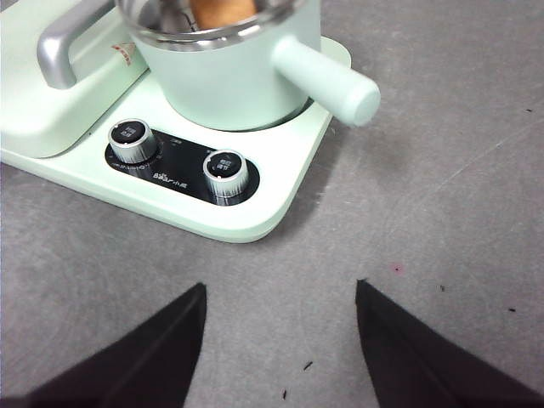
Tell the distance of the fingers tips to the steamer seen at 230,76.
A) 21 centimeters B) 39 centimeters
A)
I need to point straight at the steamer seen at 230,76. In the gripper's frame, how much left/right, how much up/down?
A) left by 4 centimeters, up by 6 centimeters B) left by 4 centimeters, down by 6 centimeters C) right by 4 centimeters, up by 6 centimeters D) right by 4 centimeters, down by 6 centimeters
A)
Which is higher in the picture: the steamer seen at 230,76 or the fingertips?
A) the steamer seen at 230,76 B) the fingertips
A)
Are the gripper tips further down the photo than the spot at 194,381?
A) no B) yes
A)
